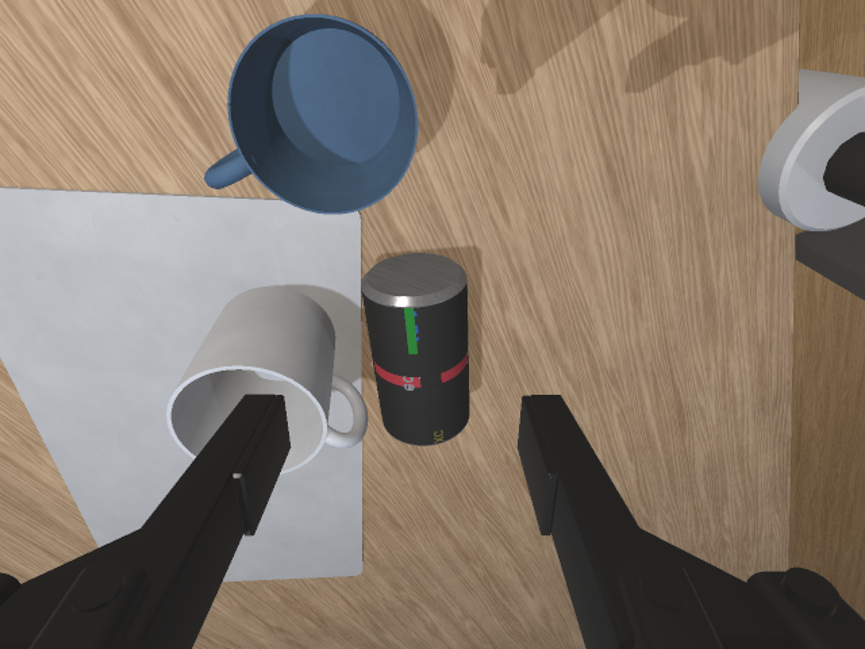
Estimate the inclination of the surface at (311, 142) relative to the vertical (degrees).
90
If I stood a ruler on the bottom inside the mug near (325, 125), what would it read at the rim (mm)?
65
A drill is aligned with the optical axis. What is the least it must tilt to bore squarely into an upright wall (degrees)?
56
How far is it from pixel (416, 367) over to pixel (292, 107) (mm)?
164
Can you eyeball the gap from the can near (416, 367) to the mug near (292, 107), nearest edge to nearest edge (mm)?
54
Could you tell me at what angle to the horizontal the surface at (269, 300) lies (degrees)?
88
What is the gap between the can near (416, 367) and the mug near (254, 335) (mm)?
10
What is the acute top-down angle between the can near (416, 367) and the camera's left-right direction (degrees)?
87
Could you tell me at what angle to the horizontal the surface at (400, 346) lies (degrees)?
22
